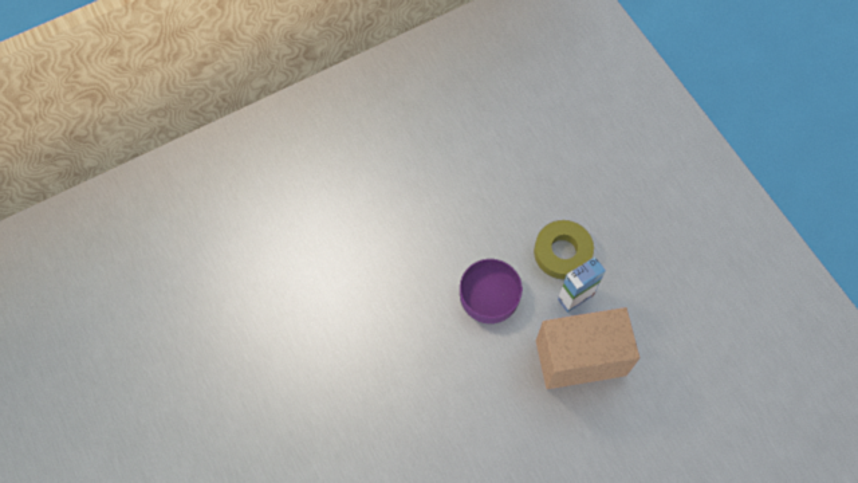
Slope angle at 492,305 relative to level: 0 deg
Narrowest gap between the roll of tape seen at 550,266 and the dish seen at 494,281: 34 mm
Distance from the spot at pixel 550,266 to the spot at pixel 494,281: 70 mm
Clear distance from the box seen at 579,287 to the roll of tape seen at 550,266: 11 mm
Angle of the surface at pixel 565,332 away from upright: 90 deg
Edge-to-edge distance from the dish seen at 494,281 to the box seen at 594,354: 40 mm
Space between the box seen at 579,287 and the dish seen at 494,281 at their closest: 44 mm
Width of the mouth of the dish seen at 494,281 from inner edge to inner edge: 71 mm
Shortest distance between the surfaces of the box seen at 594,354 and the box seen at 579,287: 28 mm
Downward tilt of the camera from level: 67 deg
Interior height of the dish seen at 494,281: 23 mm
